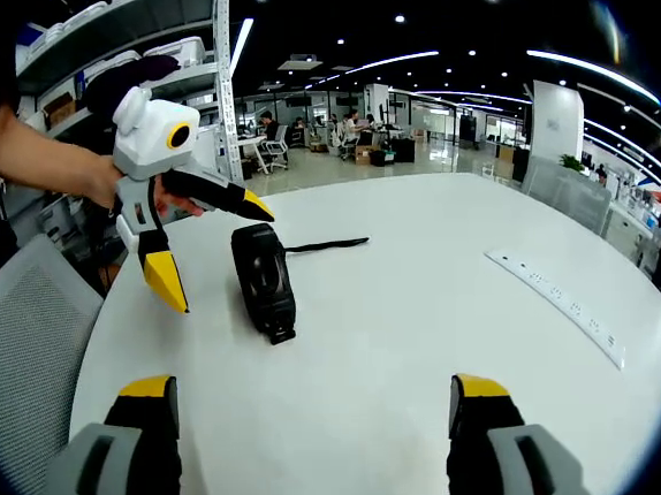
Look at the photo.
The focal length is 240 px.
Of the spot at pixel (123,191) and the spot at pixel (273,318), the spot at pixel (123,191) is higher.
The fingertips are 5.4 centimeters off the table.
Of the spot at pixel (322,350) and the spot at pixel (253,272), the spot at pixel (322,350) is lower.
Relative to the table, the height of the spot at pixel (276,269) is 6.1 centimeters.
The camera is 17.6 centimeters above the table.
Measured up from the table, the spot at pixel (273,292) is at 4.4 centimeters.
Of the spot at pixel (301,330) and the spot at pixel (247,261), the spot at pixel (301,330) is lower.
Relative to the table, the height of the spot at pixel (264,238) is 8.2 centimeters.
